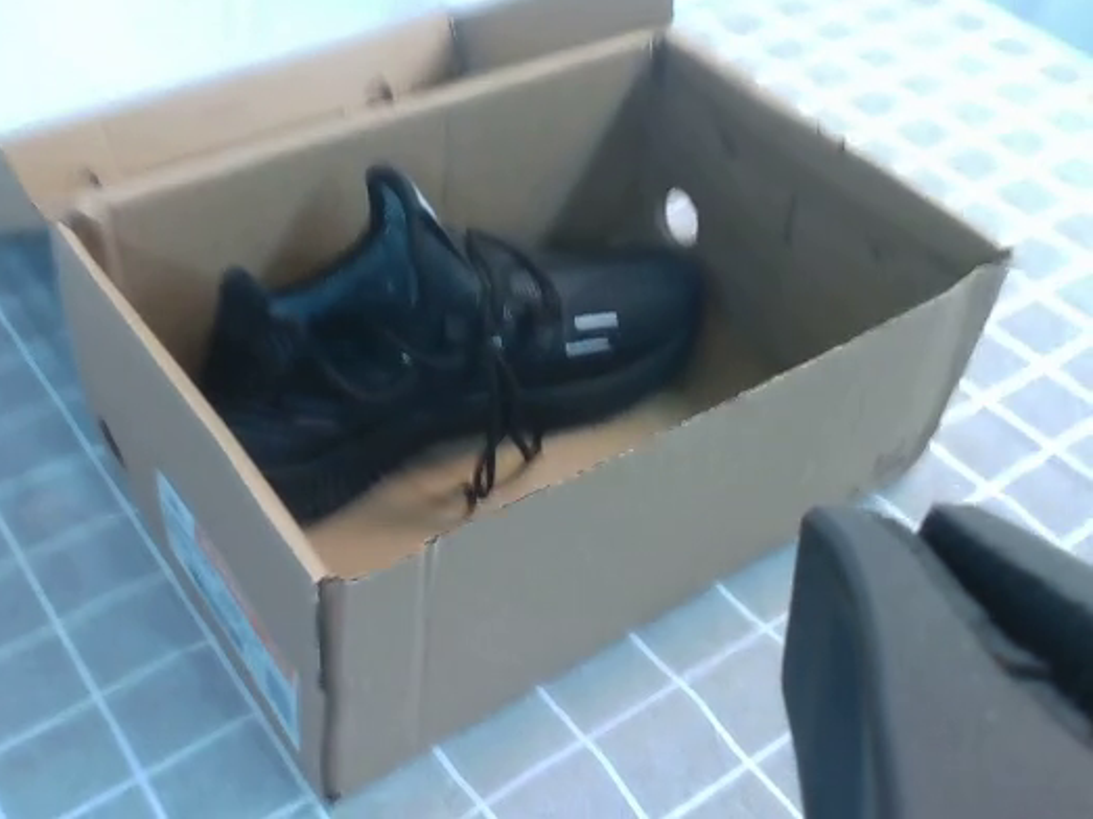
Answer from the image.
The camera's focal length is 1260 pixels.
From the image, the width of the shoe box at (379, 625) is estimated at 33.9 centimetres.
